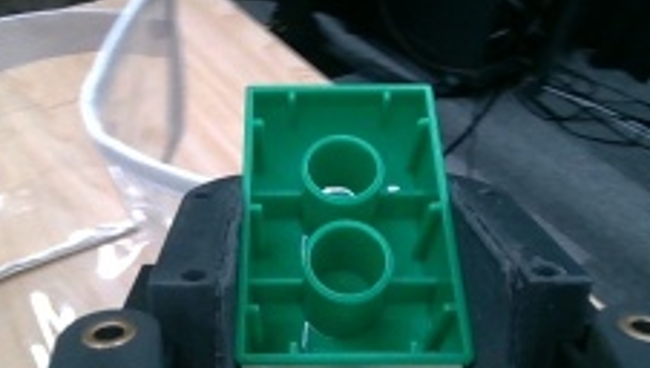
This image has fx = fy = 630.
Point to a green building brick, then give the depth in centimetres. If it isn't there, say "can't see it".
<349, 237>, 10 centimetres
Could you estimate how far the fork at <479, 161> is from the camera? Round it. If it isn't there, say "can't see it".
can't see it
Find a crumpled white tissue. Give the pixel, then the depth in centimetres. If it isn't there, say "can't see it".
can't see it
